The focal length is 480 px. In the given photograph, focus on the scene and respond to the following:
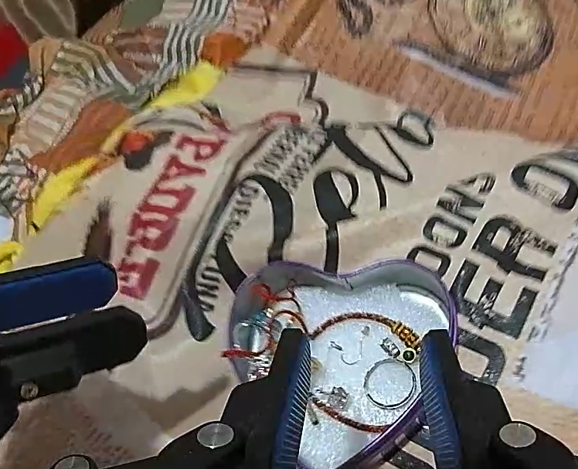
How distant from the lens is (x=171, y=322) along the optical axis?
259 millimetres

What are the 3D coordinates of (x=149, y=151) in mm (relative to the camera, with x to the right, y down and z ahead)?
(-99, -58, 325)

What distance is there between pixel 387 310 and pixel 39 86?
863 millimetres

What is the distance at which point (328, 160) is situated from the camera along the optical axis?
1.023ft

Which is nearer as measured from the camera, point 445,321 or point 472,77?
point 445,321

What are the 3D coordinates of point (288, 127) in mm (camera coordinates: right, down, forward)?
(-1, -75, 331)

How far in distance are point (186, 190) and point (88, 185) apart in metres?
0.10

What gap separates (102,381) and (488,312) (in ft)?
0.67

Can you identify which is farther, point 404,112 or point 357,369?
point 404,112

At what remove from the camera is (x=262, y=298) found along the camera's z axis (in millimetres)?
228

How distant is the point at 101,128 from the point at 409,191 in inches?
22.15

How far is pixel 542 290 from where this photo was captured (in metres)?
0.21

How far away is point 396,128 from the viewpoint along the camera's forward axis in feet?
1.13

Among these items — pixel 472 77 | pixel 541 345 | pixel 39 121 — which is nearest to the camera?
pixel 541 345

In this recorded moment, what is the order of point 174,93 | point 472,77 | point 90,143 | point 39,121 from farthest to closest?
point 39,121 → point 90,143 → point 174,93 → point 472,77

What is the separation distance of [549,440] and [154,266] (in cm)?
23.6

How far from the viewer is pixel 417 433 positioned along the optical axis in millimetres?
196

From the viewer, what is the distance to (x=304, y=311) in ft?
0.73

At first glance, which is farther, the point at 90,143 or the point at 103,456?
the point at 90,143

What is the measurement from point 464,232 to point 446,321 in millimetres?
62

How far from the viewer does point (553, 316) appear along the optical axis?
0.20m

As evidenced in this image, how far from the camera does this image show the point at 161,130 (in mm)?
336

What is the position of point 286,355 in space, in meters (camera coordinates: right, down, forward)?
(-0.001, 0.028, 0.110)
